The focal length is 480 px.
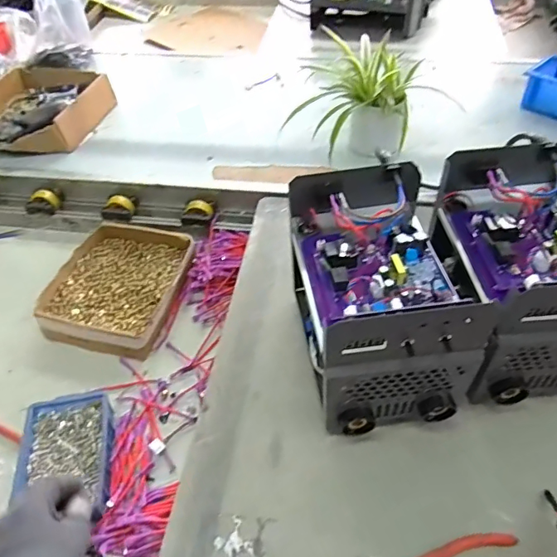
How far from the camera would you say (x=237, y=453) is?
52.1cm

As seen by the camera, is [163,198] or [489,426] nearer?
[489,426]

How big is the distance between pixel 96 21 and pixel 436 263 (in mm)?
1509

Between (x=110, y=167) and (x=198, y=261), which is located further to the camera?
(x=110, y=167)

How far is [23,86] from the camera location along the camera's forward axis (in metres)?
1.059

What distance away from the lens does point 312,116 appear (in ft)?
2.758

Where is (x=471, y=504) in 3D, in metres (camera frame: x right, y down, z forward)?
(0.197, 0.231, 0.490)

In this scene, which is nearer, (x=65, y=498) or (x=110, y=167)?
(x=65, y=498)

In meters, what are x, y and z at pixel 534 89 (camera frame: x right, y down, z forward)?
(0.493, -0.364, 0.924)

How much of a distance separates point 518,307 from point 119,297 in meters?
0.554

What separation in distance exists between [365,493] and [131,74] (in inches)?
40.60

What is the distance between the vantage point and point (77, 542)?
41.0cm

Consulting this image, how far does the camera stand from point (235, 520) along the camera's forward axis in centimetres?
47.8

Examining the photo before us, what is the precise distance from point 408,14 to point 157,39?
2.504ft

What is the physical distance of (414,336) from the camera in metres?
0.426

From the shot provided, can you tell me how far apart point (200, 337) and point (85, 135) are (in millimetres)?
516

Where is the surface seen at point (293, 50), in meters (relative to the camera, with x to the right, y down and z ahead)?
(0.041, -0.614, 1.289)

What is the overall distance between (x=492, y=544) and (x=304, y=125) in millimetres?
671

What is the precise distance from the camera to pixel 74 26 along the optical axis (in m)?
1.160

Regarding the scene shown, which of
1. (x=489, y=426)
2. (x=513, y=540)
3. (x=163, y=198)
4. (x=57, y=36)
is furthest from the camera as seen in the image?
(x=57, y=36)

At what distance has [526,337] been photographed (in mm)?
466

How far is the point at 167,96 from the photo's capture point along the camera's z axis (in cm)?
106.1

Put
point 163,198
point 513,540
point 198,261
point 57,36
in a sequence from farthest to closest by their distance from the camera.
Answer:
point 57,36 > point 163,198 > point 198,261 > point 513,540
